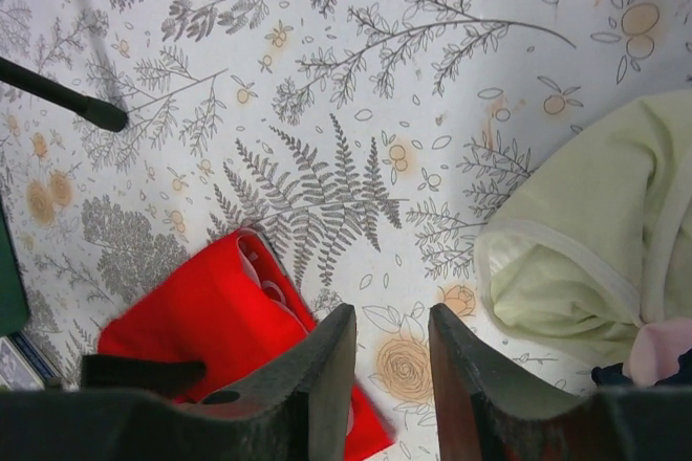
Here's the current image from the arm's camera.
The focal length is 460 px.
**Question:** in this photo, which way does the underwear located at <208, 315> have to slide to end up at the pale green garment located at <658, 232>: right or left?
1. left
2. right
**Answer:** 2

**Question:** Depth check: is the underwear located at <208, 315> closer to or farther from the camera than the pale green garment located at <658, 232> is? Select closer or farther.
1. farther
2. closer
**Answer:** 1

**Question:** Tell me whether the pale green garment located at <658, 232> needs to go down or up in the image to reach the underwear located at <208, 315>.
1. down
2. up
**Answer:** 1

